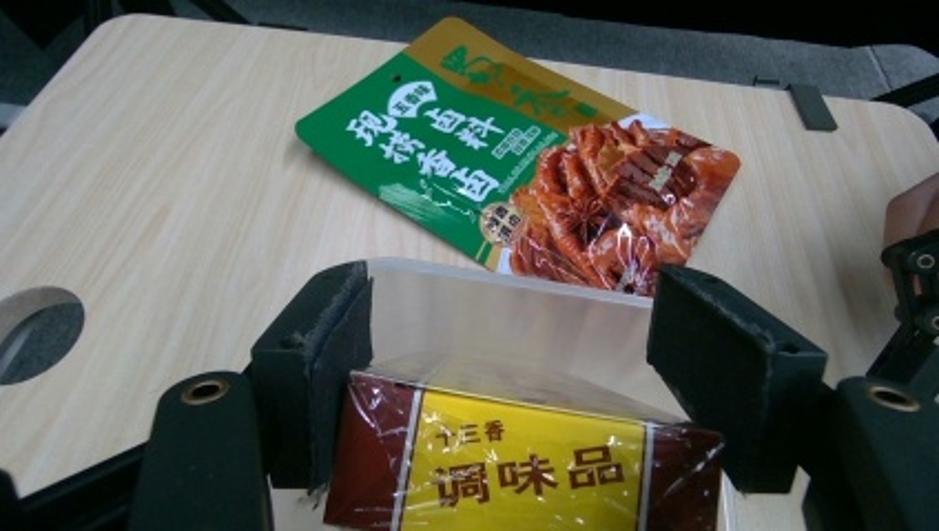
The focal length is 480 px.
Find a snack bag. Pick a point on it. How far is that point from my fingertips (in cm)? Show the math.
Where the fingertips would meet: pixel (513, 293), depth ≈ 11.2 cm
Snack bag: pixel (559, 184), depth ≈ 27.5 cm
Forward = object depth − fingertip depth = 27.5 − 11.2 = 16.3 cm
Right of the fingertips ≈ 4.2 cm
Down from the fingertips ≈ -5.2 cm
Total distance = √(forward² + right² + down²) = √(16.3² + 4.2² + (-5.2)²) = 17.6 cm
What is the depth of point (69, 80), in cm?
31.2
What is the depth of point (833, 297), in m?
0.262
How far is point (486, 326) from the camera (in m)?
0.168
